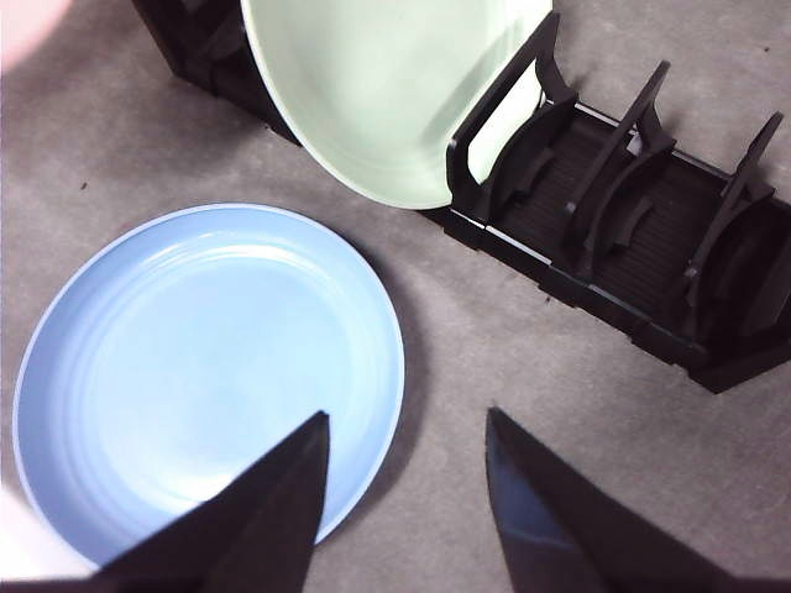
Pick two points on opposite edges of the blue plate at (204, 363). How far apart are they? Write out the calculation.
Physical span ≈ 19.9 cm
Edge pixels: (14, 402), (404, 357)
Span in the image = √((404 - 14)² + (402 - 357)²) = 393 px
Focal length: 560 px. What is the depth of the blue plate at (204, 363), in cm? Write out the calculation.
Depth = focal length · physical span / span in the image = 560 · 19.9 / 393 = 28.4 cm
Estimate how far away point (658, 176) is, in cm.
33.4
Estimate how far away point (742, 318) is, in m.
0.272
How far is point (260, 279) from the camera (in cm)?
32.6
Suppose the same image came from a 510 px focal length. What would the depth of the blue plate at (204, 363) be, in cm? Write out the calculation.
Depth = focal length · physical span / span in the image = 510 · 19.9 / 393 = 25.8 cm
